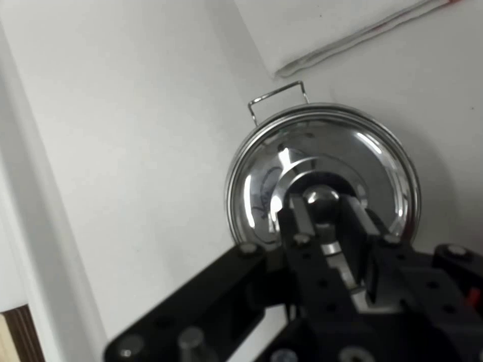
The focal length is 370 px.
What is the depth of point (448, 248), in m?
0.125
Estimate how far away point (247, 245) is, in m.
0.120
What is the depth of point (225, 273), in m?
0.107
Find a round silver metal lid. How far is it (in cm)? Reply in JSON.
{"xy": [320, 140], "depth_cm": 20.0}
